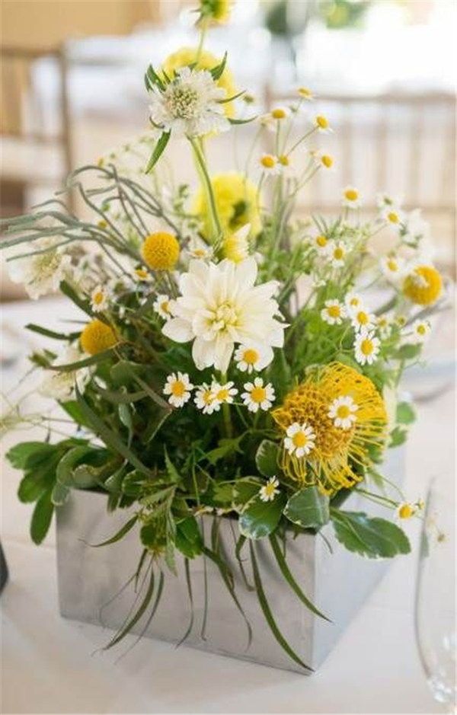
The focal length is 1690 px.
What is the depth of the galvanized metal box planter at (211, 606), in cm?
100.4
